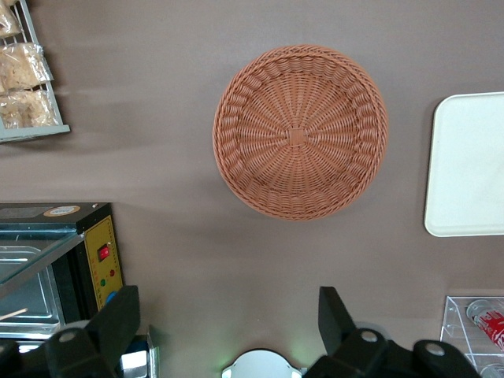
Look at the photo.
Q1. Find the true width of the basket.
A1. Approx. 11 inches

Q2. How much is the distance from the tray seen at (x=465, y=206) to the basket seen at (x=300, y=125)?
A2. Approx. 14 inches

